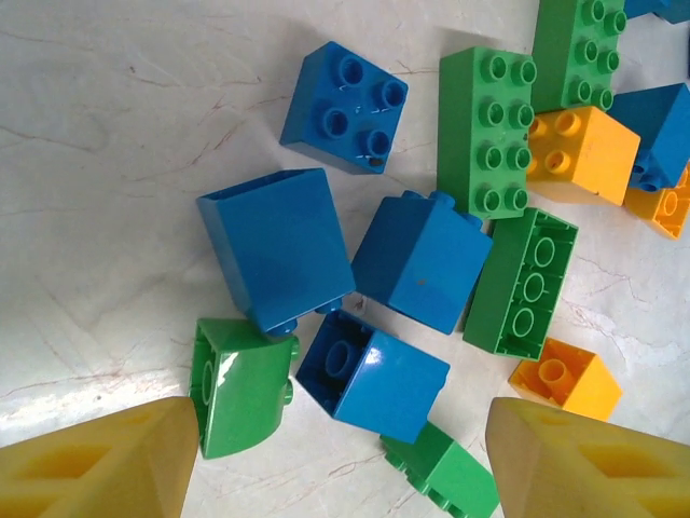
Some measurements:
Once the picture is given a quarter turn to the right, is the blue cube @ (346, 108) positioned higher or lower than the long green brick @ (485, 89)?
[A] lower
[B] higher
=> B
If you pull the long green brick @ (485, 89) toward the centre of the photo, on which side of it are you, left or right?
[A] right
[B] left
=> B
